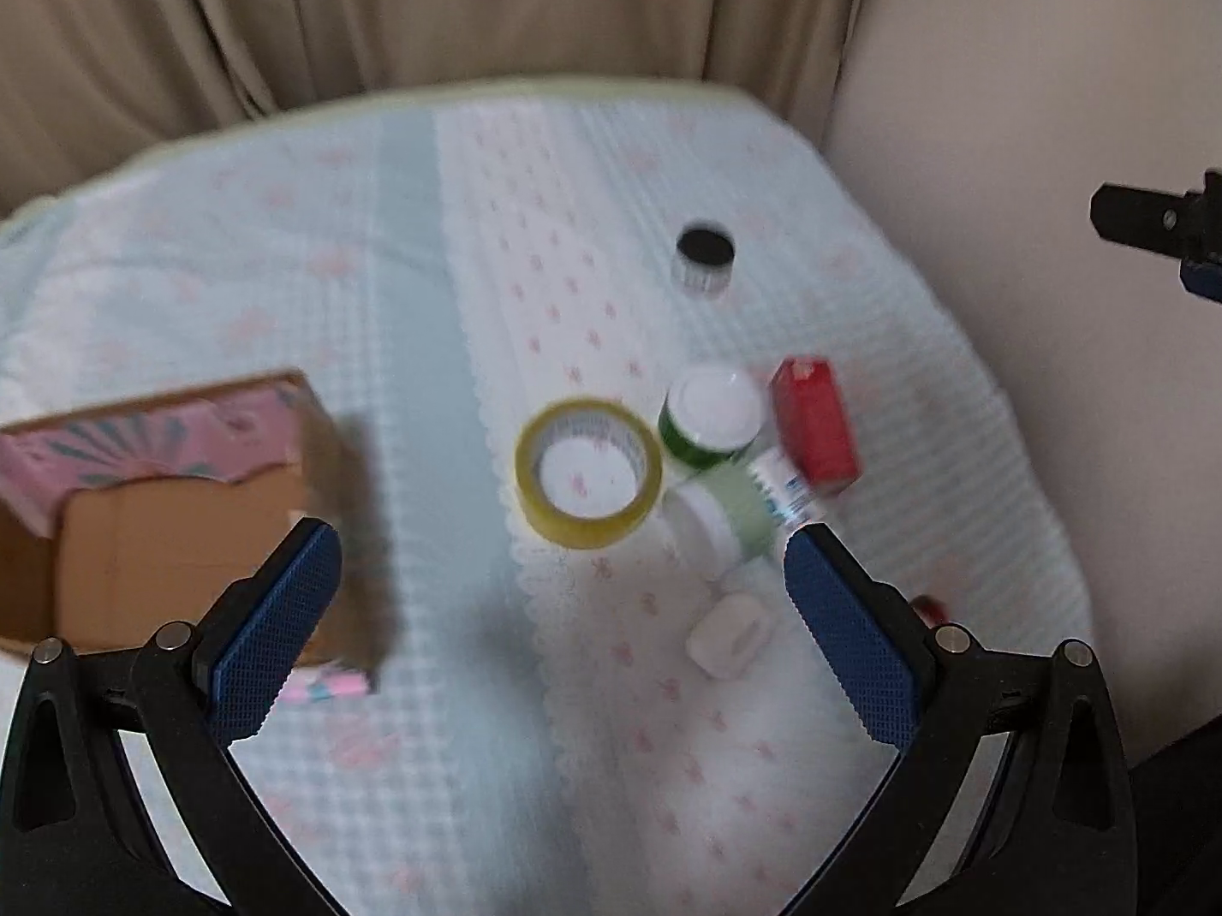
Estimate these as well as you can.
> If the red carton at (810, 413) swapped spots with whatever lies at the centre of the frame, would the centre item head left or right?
Right
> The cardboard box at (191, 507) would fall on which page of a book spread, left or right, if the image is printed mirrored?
Right
